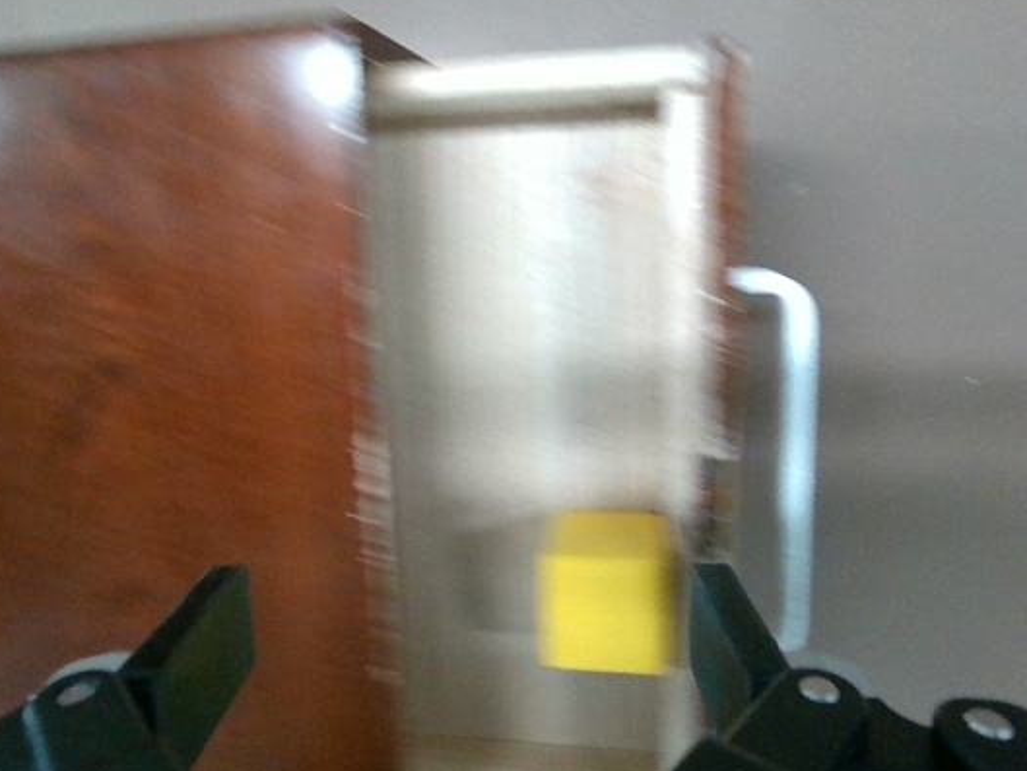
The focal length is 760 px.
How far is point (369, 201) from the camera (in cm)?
26.2
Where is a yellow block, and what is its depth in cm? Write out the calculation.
Position in the image: (604, 591)
Edges: (610, 509), (610, 672)
Size in the image = 672 - 509 = 163 px
Physical size ≈ 5.9 cm
Distance = focal length * physical size / size in the image = 760 * 5.9 / 163 = 27.5 cm
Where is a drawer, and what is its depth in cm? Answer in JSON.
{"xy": [534, 333], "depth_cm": 30.2}
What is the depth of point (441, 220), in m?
0.300
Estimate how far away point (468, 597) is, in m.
0.328
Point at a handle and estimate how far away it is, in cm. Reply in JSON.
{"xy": [796, 432], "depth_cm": 43.8}
